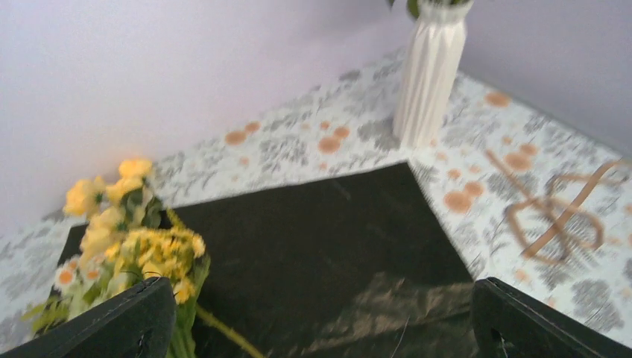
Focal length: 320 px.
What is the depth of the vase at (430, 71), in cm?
48.3
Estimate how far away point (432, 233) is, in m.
0.459
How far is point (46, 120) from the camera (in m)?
0.441
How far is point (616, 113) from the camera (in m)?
0.590
